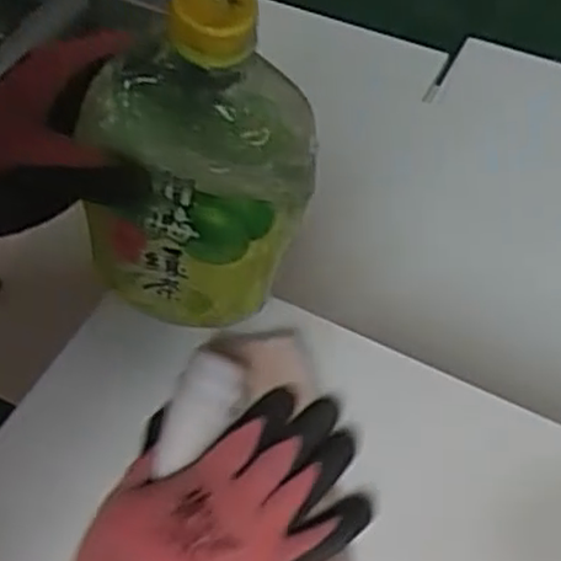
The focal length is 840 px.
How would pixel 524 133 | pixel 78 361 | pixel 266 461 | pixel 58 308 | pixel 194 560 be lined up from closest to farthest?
pixel 194 560 → pixel 266 461 → pixel 78 361 → pixel 58 308 → pixel 524 133

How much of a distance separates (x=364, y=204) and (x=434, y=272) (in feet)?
0.512

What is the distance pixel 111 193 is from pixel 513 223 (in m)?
0.984

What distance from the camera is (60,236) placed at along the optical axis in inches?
42.05

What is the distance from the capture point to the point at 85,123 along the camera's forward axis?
0.348 metres

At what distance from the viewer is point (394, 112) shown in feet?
4.140

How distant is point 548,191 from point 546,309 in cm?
19.8

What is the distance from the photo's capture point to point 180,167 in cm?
33.9

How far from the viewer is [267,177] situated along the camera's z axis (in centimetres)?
33.9

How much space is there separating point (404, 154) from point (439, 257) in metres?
0.170

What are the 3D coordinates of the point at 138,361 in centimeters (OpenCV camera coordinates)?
(-8.2, 4.7, 48.6)

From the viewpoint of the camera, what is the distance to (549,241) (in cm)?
123.0

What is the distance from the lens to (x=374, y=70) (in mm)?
1265

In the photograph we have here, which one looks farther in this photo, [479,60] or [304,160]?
[479,60]

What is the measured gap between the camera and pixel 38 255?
1086mm

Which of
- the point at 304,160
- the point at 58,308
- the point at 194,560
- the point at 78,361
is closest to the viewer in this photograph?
the point at 304,160

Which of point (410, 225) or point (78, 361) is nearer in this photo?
point (78, 361)

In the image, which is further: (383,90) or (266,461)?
(383,90)

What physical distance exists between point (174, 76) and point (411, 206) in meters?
0.953

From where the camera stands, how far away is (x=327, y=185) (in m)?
1.297

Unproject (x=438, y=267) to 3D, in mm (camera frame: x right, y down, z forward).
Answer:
(249, -20, 1323)

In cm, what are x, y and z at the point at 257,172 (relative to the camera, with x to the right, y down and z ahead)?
(-0.9, -4.2, 33.6)

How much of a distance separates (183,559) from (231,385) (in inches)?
3.64
